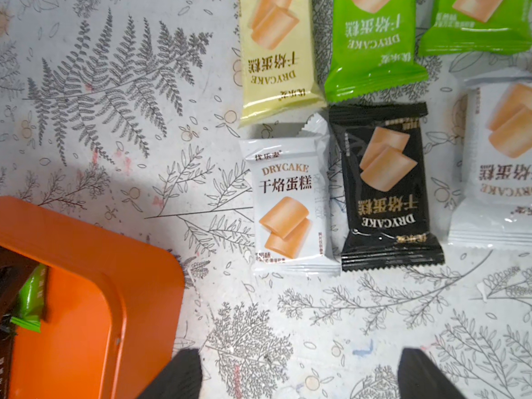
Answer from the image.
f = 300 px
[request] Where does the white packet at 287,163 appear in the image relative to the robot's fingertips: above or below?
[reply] above
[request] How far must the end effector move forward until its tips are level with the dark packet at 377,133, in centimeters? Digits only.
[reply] 9.9
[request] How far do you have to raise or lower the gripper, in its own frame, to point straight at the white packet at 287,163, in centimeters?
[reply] 2.4 up
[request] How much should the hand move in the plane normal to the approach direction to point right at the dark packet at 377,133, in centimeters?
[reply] 4.1 right, then 4.1 up
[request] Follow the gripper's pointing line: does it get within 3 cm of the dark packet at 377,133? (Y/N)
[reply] N
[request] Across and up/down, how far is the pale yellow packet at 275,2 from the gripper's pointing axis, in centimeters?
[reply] 1.6 left, then 10.1 up
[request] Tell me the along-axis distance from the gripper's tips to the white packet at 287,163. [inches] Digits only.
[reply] 4.0
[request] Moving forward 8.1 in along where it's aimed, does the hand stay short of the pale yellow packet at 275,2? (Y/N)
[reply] N
